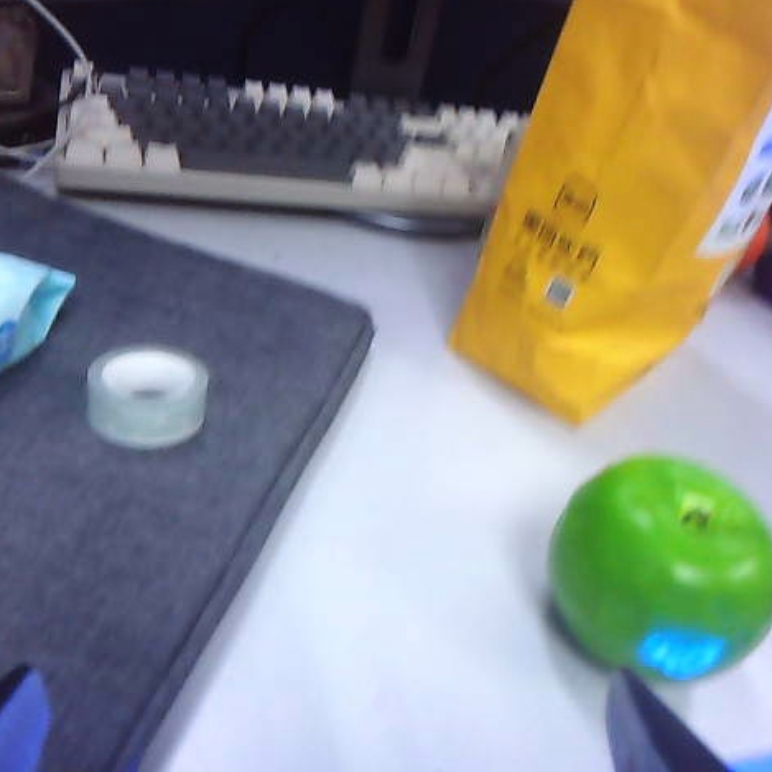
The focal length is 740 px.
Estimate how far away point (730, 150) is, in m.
0.32
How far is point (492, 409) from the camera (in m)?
0.41
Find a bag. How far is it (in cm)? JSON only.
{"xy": [627, 195], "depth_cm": 34.3}
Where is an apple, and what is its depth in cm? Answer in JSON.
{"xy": [664, 562], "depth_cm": 24.6}
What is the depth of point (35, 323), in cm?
32.0
